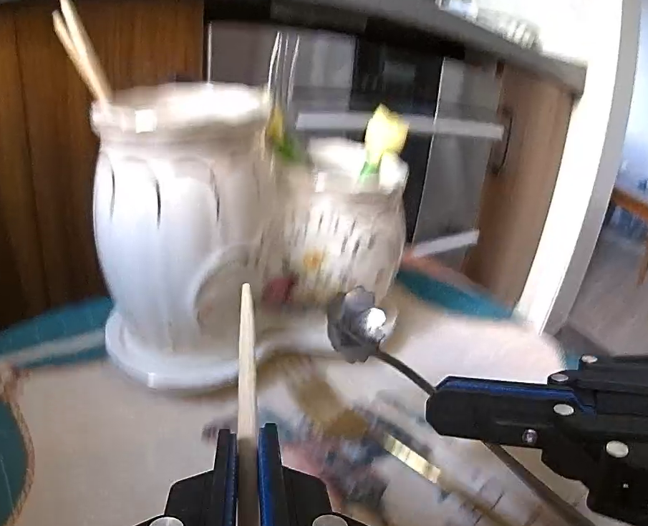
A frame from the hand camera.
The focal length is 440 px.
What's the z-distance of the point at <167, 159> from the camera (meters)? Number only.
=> 0.164
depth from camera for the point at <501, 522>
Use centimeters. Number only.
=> 17.6
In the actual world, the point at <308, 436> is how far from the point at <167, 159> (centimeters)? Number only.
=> 15.0
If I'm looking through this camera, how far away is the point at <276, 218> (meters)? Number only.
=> 0.203
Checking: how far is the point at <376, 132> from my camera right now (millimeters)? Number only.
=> 262
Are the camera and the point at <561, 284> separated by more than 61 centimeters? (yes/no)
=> Yes
